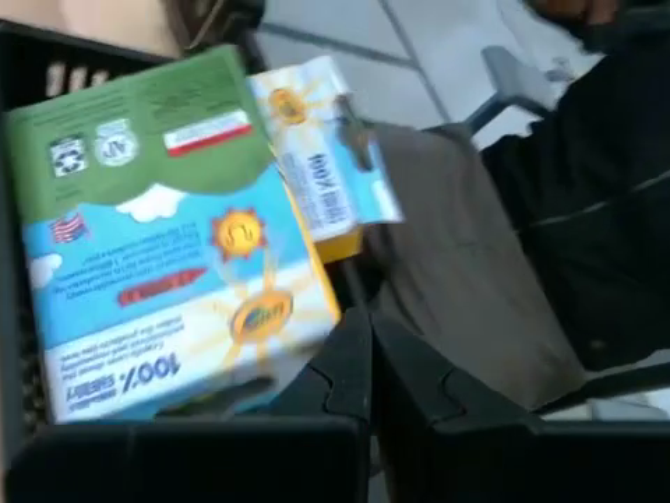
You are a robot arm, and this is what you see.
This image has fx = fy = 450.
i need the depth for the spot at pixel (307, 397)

6.5 centimeters

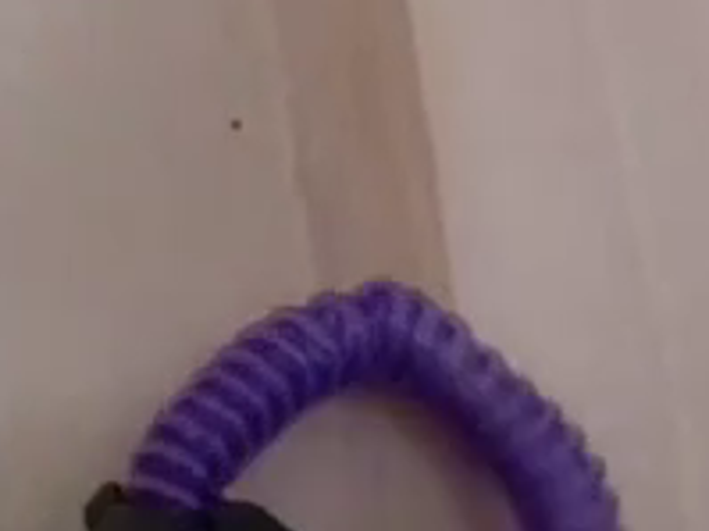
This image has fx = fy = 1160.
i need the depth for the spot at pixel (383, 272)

11.5 centimeters

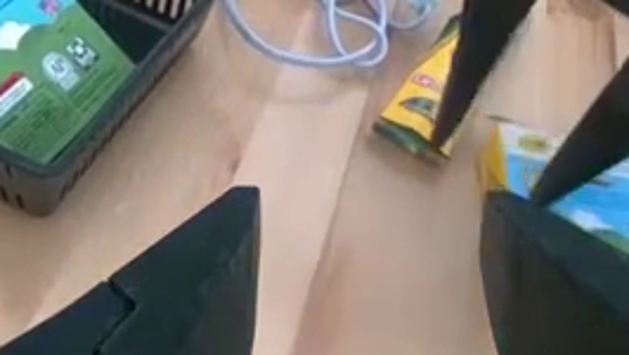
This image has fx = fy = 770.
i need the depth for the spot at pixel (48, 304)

28.6 centimeters

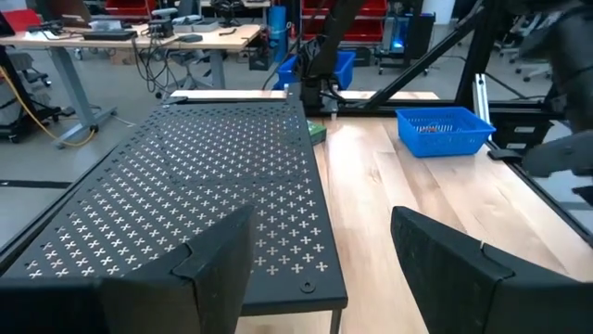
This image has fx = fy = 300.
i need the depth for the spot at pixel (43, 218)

41.5 centimeters

